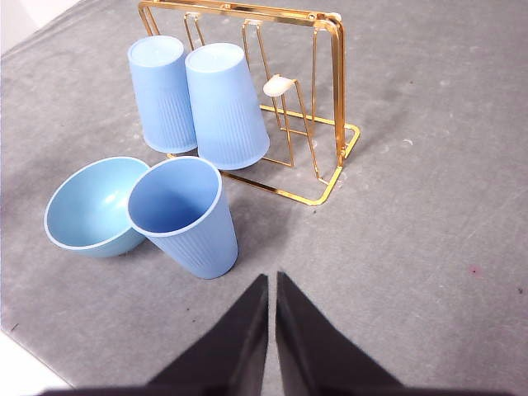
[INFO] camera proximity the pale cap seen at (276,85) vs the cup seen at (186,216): The pale cap
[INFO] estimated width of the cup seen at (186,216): 79 mm
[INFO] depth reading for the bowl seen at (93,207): 434 mm
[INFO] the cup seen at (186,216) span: 113 mm
